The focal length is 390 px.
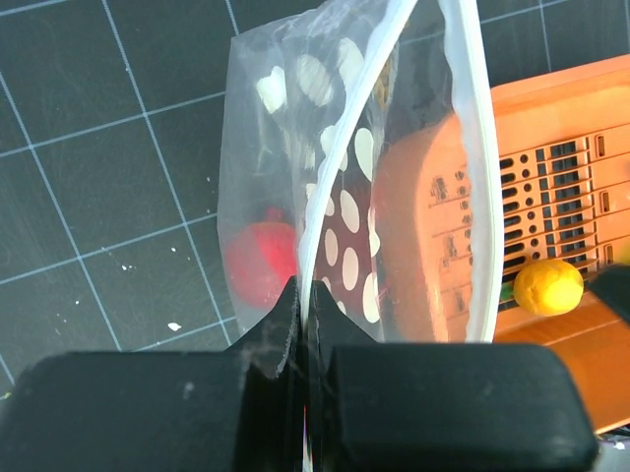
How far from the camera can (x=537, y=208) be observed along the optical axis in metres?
0.422

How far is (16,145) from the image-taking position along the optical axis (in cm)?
34.2

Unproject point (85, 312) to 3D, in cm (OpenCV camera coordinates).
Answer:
(-22.7, 7.3, 37.6)

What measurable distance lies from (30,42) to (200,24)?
145 mm

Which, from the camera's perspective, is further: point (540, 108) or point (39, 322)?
point (540, 108)

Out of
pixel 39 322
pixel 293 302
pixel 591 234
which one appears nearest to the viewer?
pixel 293 302

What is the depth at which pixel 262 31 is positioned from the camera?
0.355 m

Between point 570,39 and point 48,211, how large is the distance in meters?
0.563

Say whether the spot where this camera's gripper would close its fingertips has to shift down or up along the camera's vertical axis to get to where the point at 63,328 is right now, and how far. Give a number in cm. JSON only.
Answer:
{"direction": "down", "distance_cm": 7.1}

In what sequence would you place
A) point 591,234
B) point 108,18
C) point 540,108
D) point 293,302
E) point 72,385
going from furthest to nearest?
point 591,234
point 540,108
point 108,18
point 293,302
point 72,385

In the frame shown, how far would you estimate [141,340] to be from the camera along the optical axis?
0.390 meters

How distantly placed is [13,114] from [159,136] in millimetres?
124

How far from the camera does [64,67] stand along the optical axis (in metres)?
0.338

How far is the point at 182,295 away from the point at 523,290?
354 mm

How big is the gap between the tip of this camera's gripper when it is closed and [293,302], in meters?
0.034

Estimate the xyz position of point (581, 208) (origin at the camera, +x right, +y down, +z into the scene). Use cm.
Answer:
(29.7, -3.3, 42.8)

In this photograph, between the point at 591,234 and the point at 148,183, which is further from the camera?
the point at 591,234

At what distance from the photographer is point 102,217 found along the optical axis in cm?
36.5

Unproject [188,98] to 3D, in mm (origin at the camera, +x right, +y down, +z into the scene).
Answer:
(-119, -131, 360)

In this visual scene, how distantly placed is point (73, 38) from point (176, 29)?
8.8 centimetres

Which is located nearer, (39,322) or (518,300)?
(39,322)

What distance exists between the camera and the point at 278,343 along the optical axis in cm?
8.5

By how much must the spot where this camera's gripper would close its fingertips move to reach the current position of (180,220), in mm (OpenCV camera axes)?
(-129, -35, 229)

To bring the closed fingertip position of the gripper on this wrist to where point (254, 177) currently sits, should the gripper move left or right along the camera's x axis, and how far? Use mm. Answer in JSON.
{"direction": "left", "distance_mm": 36}

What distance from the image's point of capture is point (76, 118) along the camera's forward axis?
346 mm

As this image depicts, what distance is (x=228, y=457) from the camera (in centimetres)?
3.0

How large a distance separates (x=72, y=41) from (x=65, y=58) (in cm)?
1.6
